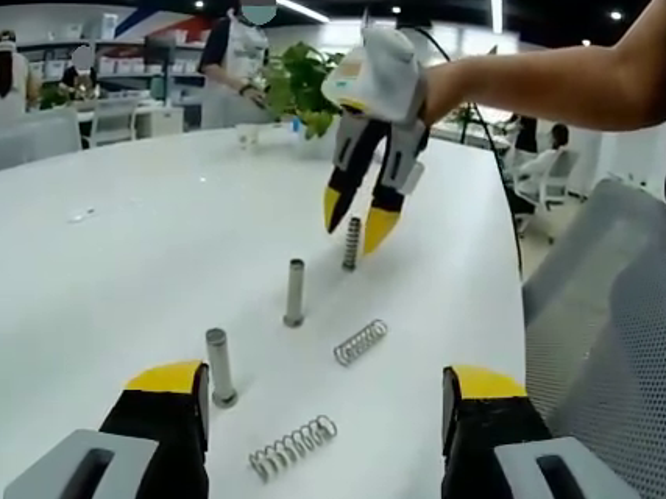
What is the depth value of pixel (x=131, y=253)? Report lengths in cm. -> 33.1
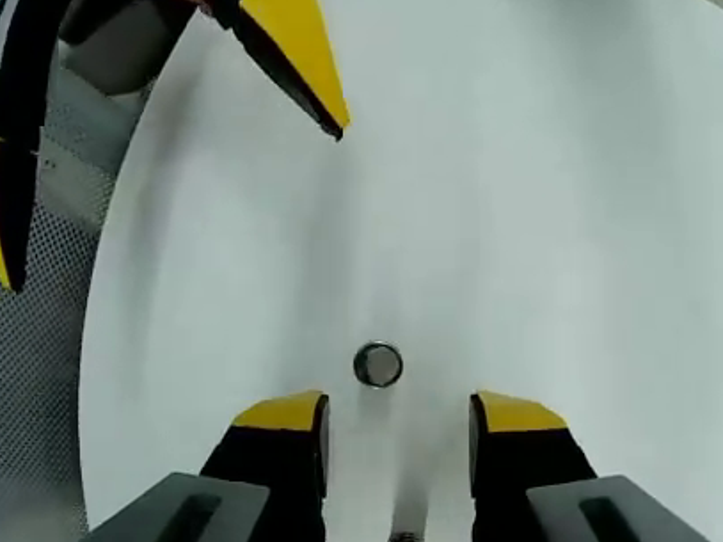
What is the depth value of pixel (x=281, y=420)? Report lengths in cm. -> 9.5
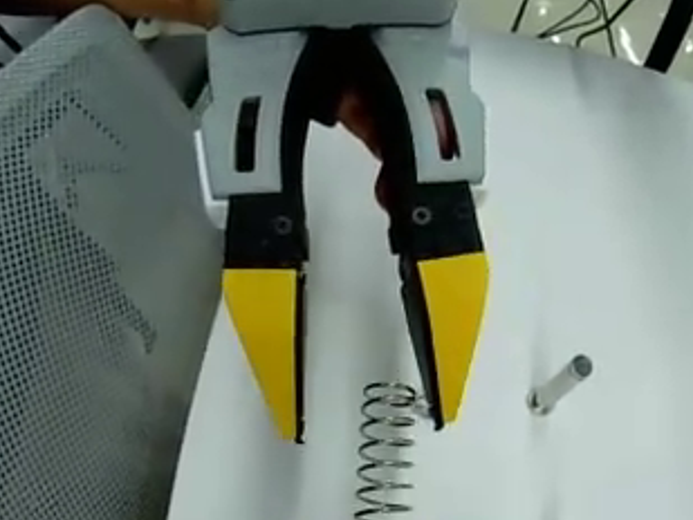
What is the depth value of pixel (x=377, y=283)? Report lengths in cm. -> 28.6
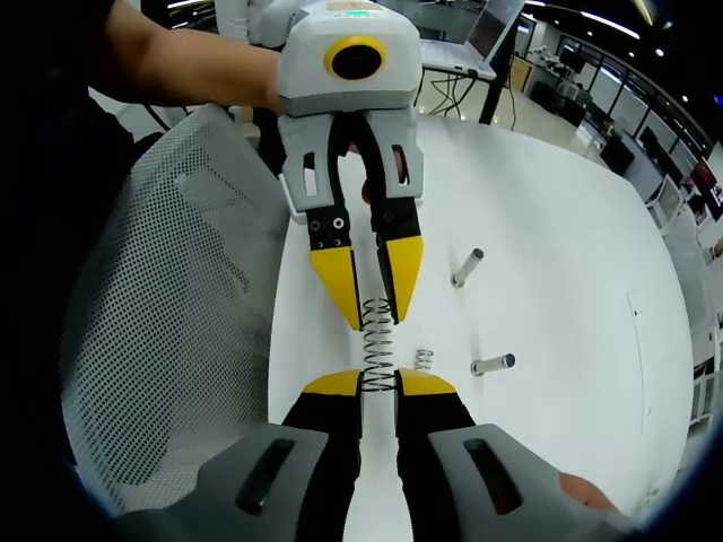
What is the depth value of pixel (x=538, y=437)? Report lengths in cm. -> 15.7
